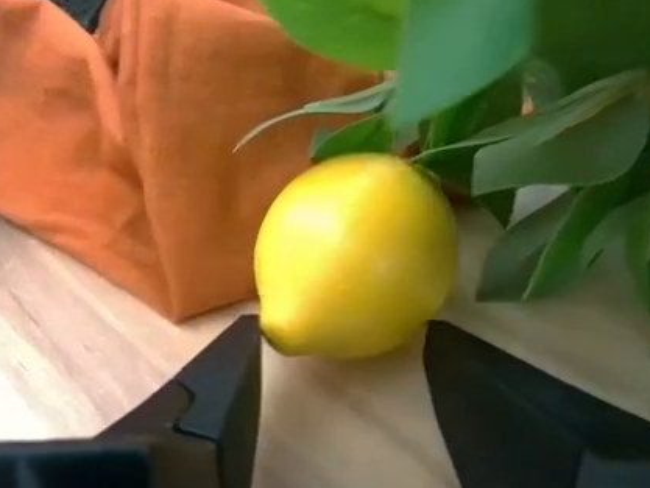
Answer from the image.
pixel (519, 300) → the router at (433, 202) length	no router visible
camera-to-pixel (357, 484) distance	4.1 inches
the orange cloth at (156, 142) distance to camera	4.8 inches
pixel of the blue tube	not in frame
